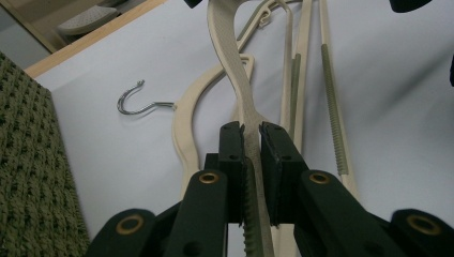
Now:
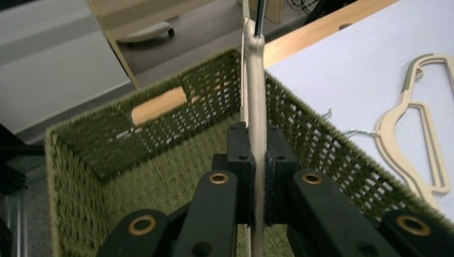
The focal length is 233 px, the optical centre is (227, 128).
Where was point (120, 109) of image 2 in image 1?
out of view
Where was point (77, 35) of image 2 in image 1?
out of view
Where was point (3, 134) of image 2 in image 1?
out of view
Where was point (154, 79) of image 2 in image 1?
hidden
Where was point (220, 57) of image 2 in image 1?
out of view
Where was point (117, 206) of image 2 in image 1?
out of view
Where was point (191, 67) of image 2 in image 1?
out of view
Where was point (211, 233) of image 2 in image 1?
on the gripper
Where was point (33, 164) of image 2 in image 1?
out of view
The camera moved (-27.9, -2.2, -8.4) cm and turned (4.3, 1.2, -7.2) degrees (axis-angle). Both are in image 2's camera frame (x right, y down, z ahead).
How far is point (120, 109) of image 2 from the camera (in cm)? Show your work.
Match in image 1: out of view, so can't triangulate
Estimated depth ≈ 29.2 cm
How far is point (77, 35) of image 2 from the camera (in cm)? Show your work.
Match in image 1: out of view, so can't triangulate
Estimated depth ≈ 111.7 cm
